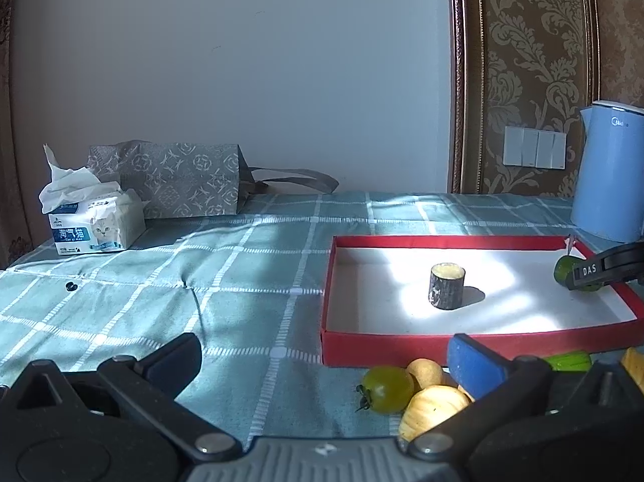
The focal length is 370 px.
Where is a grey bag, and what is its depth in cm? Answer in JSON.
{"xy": [182, 179], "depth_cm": 57.6}
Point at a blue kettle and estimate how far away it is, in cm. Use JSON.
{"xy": [611, 199], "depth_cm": 48.1}
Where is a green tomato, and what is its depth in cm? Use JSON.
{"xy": [388, 387], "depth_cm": 22.1}
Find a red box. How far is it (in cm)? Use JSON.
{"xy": [518, 278], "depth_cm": 38.2}
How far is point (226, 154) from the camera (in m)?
0.57
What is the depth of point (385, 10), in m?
0.70
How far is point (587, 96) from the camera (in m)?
0.68
